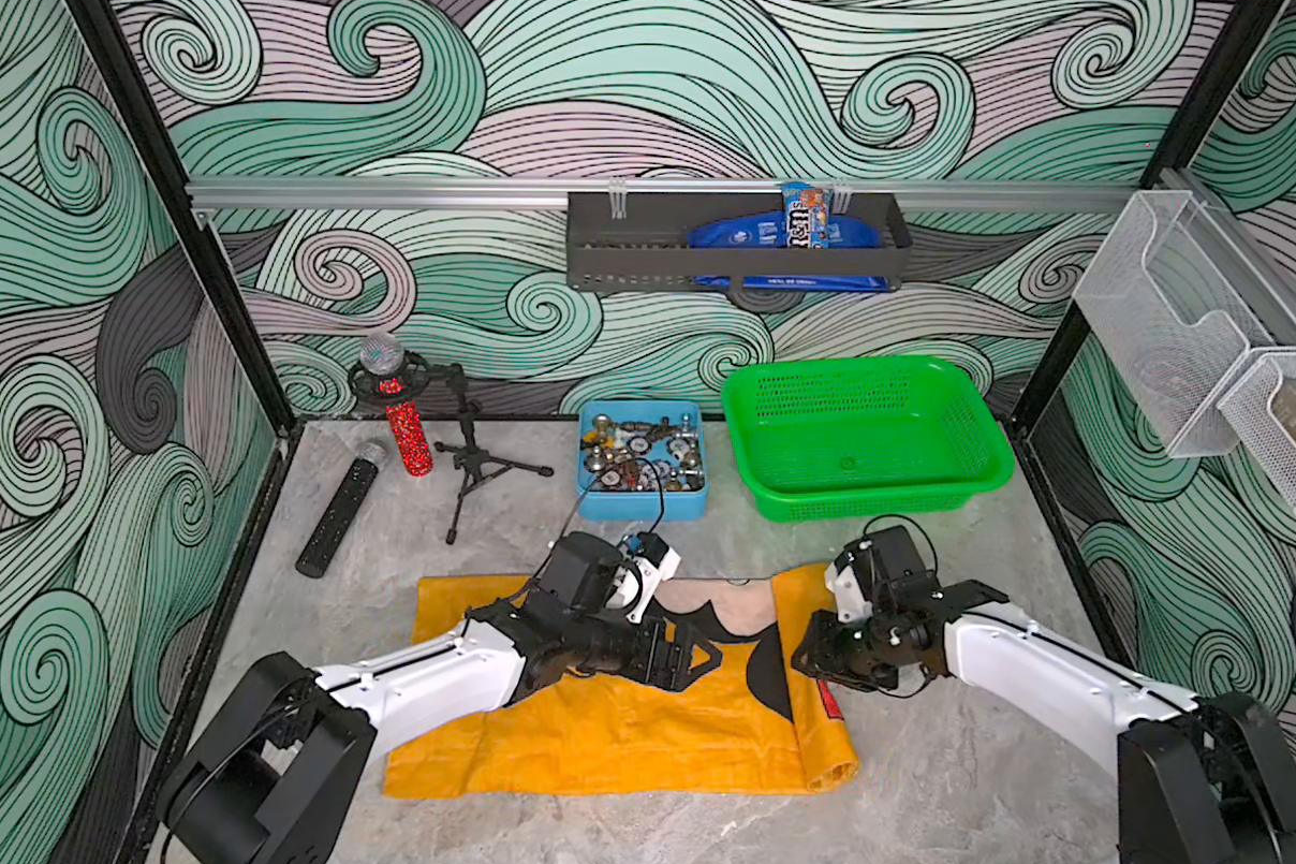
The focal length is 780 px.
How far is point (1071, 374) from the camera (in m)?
1.162
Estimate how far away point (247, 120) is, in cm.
91.7
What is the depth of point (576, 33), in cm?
85.1
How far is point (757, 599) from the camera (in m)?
1.013
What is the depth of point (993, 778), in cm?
87.5
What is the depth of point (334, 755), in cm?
45.0
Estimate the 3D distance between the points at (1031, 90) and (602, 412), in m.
0.684
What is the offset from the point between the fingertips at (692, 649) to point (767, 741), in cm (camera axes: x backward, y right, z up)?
-4.1, 9.0, -11.3
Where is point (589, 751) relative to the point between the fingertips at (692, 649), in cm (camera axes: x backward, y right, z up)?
-3.2, -11.4, -12.3
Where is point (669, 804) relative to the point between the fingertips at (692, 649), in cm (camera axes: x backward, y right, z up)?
-0.3, -2.4, -17.1
